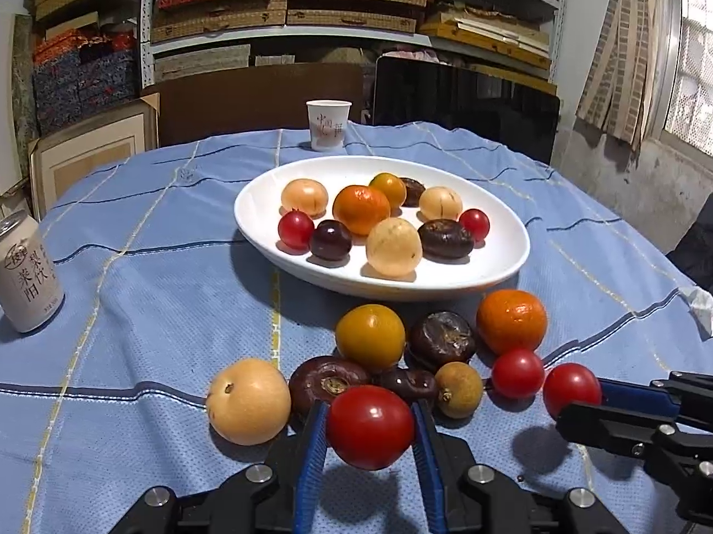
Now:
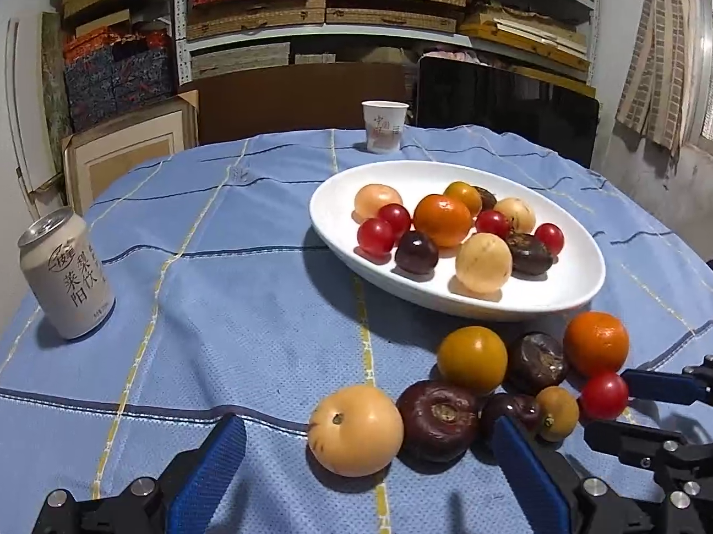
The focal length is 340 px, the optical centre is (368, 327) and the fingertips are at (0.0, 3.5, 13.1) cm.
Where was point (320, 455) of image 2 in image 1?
[214, 422]
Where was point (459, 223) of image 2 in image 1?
[375, 211]
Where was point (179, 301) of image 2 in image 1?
[116, 294]
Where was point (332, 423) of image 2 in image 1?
[224, 393]
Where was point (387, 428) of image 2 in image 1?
[271, 397]
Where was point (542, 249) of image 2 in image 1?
[461, 233]
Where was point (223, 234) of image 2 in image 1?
[164, 231]
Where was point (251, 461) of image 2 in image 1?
[160, 430]
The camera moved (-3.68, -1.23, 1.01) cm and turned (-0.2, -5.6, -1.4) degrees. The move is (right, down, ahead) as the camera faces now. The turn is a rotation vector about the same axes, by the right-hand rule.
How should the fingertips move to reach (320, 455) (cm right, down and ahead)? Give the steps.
Same point in image 1: (214, 422)
Lens distortion: too large to triangulate
Estimated depth ≈ 13.2 cm
Right of the camera ≈ -2.0 cm
Down from the camera ≈ 5.3 cm
From the fingertips = (right, down, depth) − fingertips = (-2.0, 5.3, 13.2) − (0.0, 3.5, 13.1) = (-2.0, 1.8, 0.1) cm
Between the fingers? maybe
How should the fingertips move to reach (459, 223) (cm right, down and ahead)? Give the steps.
Same point in image 1: (375, 211)
Lens distortion: too large to triangulate
Estimated depth ≈ 24.8 cm
Right of the camera ≈ 7.1 cm
Down from the camera ≈ -8.1 cm
From the fingertips = (right, down, depth) − fingertips = (7.1, -8.1, 24.8) − (0.0, 3.5, 13.1) = (7.1, -11.6, 11.7) cm
Between the fingers? no
